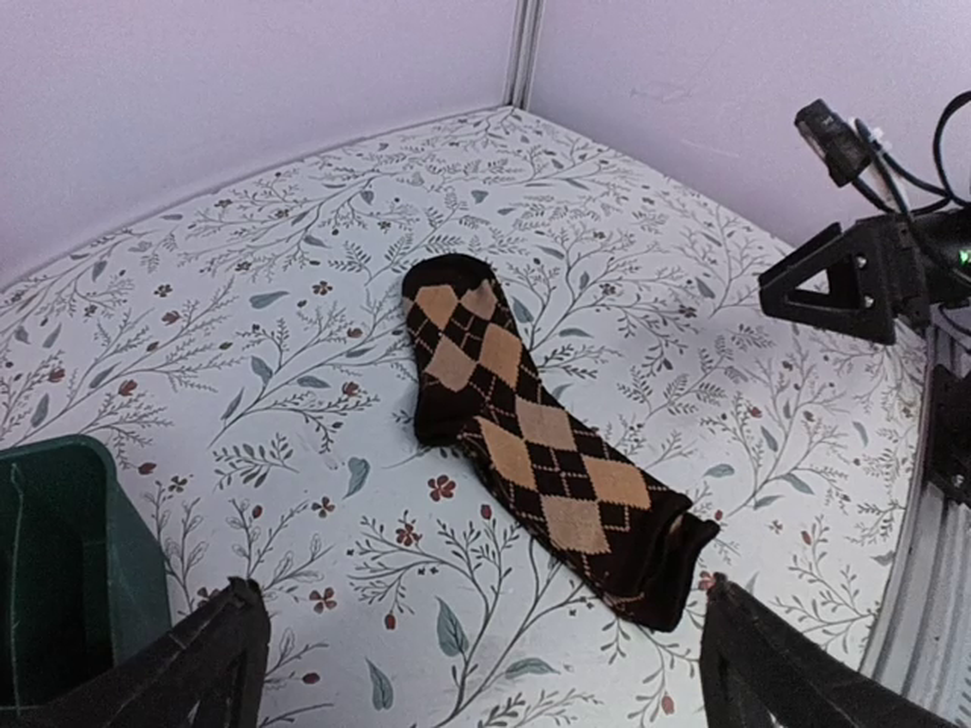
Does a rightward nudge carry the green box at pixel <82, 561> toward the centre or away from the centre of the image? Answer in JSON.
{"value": "toward the centre"}

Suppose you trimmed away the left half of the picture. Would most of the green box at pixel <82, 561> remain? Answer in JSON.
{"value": "no"}

